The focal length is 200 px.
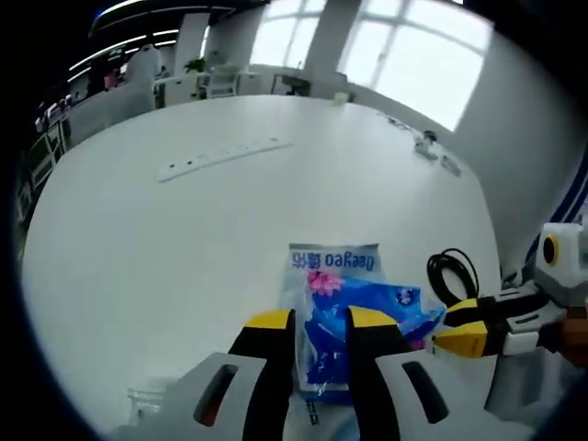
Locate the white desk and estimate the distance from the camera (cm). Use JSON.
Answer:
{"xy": [184, 239], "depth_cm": 18.1}

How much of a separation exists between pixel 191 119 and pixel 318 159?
41.0 cm

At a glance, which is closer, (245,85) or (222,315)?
(222,315)

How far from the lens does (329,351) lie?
4.68 inches

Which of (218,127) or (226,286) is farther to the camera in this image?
(218,127)

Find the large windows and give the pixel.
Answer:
[404, 55]

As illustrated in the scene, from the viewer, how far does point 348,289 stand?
0.17 metres

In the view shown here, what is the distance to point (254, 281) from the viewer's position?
174 mm

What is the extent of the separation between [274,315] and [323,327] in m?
0.05

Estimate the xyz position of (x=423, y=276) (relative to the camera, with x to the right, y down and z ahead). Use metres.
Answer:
(0.152, 0.069, 0.231)

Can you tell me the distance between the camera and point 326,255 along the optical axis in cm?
19.3

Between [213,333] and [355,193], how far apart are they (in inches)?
11.45

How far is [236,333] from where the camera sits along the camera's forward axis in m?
0.14

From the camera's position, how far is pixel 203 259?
0.17m

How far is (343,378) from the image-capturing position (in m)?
0.11

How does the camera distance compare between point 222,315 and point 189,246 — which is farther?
point 189,246

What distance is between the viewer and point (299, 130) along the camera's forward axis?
0.49 metres

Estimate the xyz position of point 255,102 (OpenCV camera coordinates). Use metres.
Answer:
(-0.238, -0.515, 0.671)

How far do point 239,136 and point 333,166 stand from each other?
225 mm
